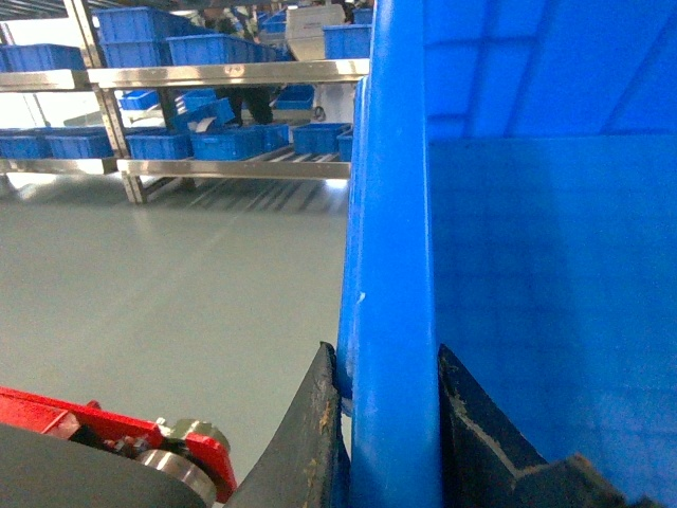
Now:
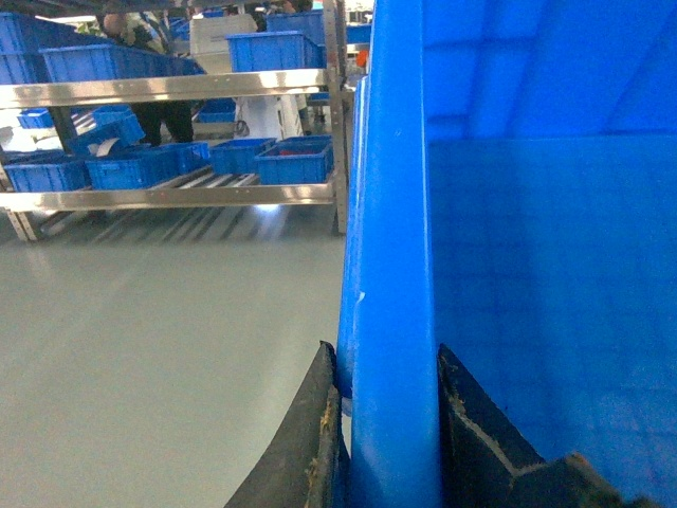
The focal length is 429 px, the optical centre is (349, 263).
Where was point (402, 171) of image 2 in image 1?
moved
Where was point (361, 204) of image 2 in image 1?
moved
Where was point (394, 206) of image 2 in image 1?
moved
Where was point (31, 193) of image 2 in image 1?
[144, 160]
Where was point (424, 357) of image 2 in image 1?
on the gripper
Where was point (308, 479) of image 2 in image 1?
on the gripper
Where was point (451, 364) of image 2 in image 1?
on the gripper
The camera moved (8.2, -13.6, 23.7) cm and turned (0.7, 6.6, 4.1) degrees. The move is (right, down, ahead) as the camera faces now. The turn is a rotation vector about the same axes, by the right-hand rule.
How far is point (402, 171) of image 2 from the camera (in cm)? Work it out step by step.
Match in image 1: it moved, so can't triangulate
Depth by eye ≈ 9.6 cm
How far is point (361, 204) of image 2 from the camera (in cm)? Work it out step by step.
Match in image 1: it moved, so can't triangulate
Depth by eye ≈ 9.4 cm
